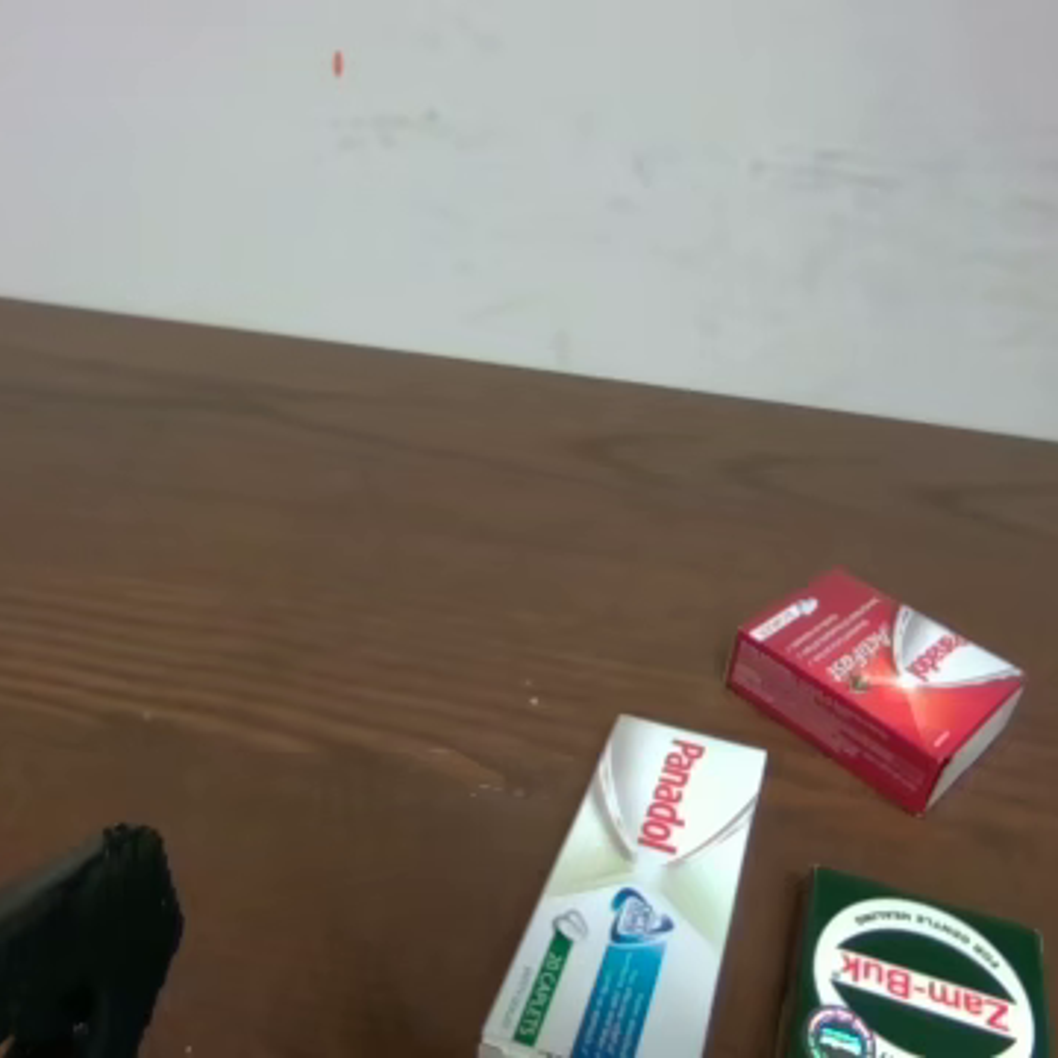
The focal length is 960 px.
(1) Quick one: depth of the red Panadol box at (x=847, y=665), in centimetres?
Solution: The red Panadol box at (x=847, y=665) sits about 34.5 centimetres away.
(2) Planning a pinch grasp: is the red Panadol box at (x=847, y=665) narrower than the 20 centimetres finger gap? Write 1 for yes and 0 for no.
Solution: 1
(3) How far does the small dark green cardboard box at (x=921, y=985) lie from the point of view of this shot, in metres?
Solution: About 0.245 metres from the camera.
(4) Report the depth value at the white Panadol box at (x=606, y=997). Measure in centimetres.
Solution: Roughly 23.1 centimetres.
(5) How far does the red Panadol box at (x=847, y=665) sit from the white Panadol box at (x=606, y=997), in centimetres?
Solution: It's about 15.7 centimetres.
